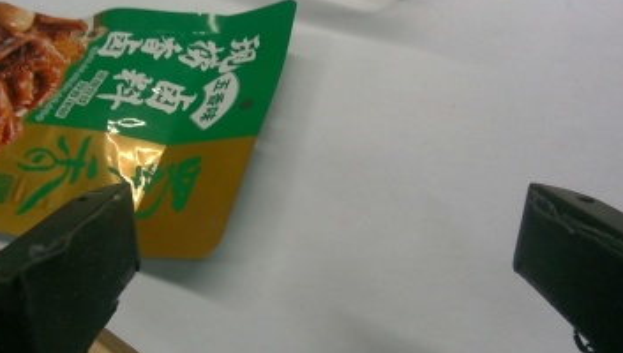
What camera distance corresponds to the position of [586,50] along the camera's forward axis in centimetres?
24.4

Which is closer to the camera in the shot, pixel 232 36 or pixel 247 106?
pixel 247 106

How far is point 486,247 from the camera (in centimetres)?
17.0

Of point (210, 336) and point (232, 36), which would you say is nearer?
point (210, 336)

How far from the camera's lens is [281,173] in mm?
194

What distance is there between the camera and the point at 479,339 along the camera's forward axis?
14.8 cm

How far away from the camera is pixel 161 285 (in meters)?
0.161

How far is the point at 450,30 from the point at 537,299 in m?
0.178

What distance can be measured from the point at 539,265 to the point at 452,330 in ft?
0.253

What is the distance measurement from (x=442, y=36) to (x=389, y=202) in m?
0.136

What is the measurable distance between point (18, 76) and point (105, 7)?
10.4cm

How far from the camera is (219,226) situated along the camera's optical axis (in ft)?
0.497

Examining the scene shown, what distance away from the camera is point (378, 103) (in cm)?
22.1

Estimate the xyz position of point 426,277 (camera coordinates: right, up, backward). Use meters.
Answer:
(0.047, -0.042, -0.162)

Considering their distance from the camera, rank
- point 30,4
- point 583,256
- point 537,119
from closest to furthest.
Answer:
point 583,256, point 537,119, point 30,4

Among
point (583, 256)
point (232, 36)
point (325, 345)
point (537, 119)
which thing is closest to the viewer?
point (583, 256)

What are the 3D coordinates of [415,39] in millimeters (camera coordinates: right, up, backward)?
(68, 90, -255)

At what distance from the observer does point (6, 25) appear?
0.257 metres

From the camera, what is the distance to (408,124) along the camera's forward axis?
21.1cm

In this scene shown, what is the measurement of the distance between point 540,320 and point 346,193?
0.304 feet

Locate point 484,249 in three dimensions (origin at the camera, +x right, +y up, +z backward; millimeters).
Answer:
(74, -32, -169)

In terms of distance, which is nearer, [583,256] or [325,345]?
[583,256]

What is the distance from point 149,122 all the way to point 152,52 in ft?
0.185
